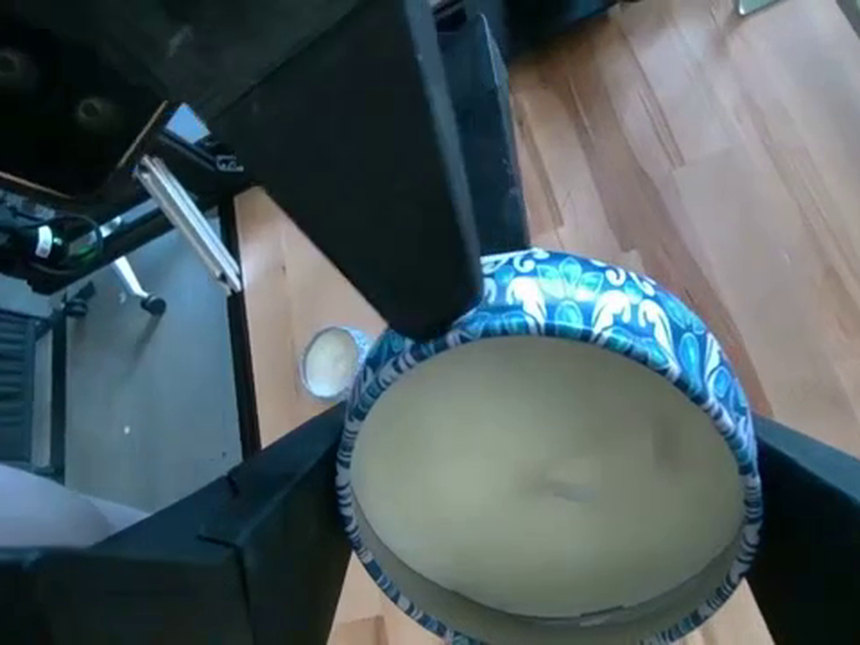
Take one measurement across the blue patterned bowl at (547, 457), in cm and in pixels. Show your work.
Real size ≈ 5.9 cm
Opposite edges: (339, 447), (756, 447)
Size in pixels = 756 - 339 = 417 px
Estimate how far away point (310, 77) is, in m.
0.076
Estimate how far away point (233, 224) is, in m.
0.603
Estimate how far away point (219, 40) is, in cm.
7.6
